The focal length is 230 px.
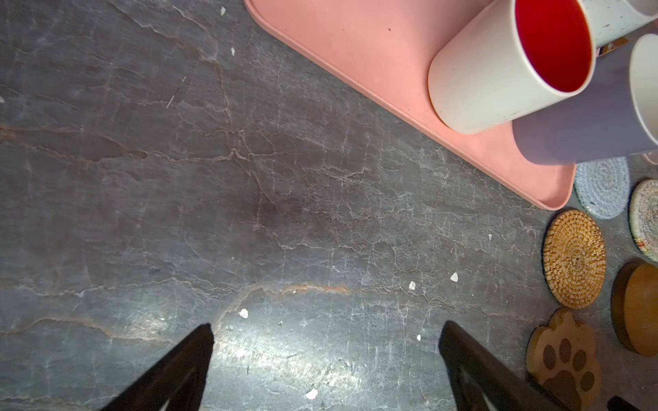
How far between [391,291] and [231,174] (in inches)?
6.30

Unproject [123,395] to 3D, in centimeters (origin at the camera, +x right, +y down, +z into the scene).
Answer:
(-5.4, 4.8, 6.2)

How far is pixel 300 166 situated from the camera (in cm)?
18.6

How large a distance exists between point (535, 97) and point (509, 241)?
149 millimetres

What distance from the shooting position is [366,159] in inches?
8.01

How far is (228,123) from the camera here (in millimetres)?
172

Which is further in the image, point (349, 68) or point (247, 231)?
point (349, 68)

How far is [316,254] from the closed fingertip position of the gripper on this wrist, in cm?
9.3

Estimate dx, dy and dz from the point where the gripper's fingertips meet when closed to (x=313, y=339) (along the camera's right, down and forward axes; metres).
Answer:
(-0.009, 0.048, 0.087)

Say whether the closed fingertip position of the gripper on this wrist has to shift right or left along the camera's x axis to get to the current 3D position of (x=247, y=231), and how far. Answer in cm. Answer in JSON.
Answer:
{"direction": "left", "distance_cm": 5.8}

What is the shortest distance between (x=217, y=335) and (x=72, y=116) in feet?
0.530

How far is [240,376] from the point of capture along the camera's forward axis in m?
0.165

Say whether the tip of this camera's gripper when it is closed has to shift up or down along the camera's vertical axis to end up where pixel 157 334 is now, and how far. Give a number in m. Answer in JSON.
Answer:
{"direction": "down", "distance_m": 0.029}

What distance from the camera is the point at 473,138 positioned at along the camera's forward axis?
238 millimetres

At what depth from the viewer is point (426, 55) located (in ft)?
0.740

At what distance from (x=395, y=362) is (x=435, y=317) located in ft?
0.174

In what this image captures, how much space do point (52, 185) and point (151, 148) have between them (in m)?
0.056

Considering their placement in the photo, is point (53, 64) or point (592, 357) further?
point (592, 357)

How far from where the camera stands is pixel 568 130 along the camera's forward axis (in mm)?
210

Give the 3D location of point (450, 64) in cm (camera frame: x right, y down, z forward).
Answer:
(10.3, -10.7, 19.2)

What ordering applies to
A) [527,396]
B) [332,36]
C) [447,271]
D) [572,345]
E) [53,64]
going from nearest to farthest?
1. [527,396]
2. [53,64]
3. [332,36]
4. [447,271]
5. [572,345]

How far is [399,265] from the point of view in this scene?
20.7 cm

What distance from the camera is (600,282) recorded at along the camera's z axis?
0.926 ft

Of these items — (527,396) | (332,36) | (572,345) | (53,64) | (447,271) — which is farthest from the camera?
(572,345)

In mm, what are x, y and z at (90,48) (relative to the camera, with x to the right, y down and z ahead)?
(-153, -94, 150)

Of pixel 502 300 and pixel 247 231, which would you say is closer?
pixel 247 231

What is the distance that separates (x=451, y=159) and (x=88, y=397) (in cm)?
32.1
